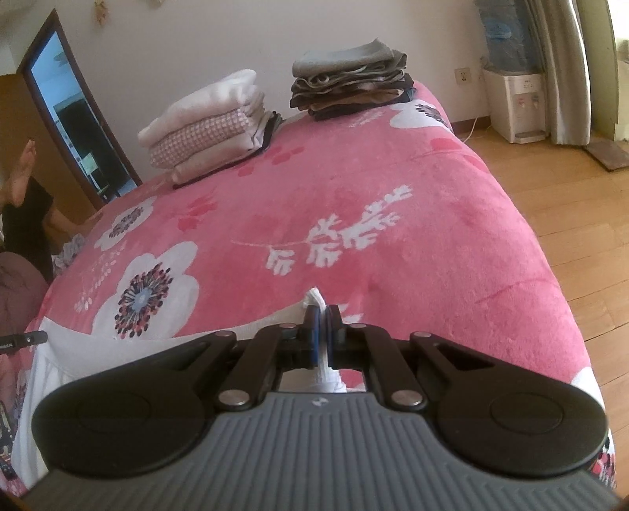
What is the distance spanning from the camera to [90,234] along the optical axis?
0.823m

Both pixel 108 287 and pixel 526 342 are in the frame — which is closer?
pixel 526 342

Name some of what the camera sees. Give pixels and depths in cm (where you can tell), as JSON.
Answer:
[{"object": "big pink blanket", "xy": [393, 204], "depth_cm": 30.6}, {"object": "long curtain", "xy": [566, 70]}, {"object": "doorway", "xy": [74, 114]}, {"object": "water machine", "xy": [515, 102]}, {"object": "wood floor", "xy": [569, 204], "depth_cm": 78.8}, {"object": "plug socket", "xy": [463, 74], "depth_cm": 121.9}]

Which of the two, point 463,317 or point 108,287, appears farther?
point 108,287

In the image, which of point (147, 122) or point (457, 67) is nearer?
point (457, 67)

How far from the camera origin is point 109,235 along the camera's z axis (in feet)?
2.229

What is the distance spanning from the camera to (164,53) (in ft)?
4.200

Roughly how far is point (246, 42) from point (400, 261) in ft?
5.082

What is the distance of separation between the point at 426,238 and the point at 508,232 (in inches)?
3.09

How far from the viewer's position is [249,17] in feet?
3.783

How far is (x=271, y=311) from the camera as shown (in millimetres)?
262

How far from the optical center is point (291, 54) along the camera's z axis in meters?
1.290

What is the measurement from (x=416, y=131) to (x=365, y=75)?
20.9 cm

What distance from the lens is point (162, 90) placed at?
144.7 centimetres

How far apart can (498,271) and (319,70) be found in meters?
0.530

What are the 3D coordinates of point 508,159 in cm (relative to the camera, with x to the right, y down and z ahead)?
(86.8, -39.3, 110.8)

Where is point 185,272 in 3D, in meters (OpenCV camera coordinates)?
(-0.184, 0.037, 0.377)

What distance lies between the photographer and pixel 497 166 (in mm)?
1108
